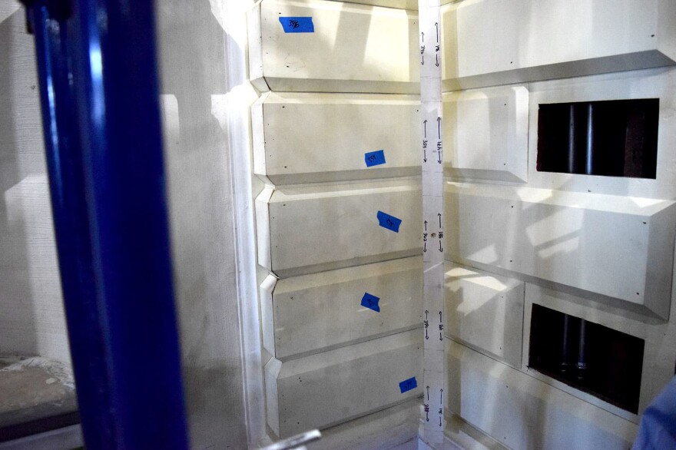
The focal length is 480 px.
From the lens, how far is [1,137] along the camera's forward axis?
1458 mm

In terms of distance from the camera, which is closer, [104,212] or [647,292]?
[104,212]

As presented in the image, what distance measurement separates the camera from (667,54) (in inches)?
46.1

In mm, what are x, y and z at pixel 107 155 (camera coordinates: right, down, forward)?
(-257, -78, 540)

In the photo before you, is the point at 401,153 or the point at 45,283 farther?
the point at 401,153

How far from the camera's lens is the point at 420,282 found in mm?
2025

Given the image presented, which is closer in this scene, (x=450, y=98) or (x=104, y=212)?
(x=104, y=212)

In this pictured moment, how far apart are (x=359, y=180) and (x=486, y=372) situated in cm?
86

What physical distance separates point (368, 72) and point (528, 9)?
569 mm

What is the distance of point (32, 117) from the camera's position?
1.46 m

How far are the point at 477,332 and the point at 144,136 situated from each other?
156cm

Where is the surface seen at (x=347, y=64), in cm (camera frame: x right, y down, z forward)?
(3, -58, 174)

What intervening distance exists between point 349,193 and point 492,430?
102 centimetres

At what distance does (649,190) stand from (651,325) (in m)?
0.36

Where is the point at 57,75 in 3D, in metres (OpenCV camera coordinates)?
(-0.33, -0.18, 0.57)

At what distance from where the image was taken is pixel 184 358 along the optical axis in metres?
1.69

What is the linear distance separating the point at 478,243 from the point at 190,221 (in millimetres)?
1037

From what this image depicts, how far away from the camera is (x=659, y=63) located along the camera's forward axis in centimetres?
121

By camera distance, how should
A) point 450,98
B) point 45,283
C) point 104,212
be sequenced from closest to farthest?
point 104,212
point 45,283
point 450,98

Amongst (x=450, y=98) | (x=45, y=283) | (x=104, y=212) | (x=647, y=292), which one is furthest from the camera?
(x=450, y=98)

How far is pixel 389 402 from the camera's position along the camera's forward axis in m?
2.02

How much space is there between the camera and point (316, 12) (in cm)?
167

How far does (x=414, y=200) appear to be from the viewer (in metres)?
1.96
